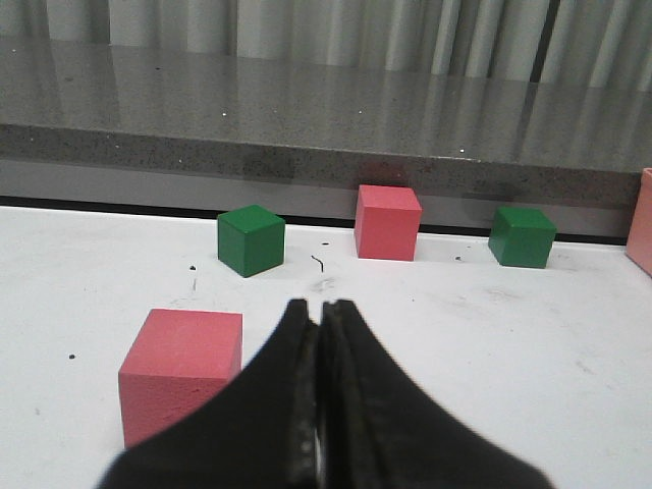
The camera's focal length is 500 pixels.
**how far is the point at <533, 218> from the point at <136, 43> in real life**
92 cm

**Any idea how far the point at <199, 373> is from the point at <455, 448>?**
23 cm

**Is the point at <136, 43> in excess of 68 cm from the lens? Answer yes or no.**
yes

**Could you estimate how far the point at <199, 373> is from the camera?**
27 cm

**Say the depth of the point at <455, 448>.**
6 cm

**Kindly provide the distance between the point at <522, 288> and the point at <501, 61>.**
78 cm

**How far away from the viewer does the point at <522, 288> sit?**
50 cm

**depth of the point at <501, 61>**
112 cm

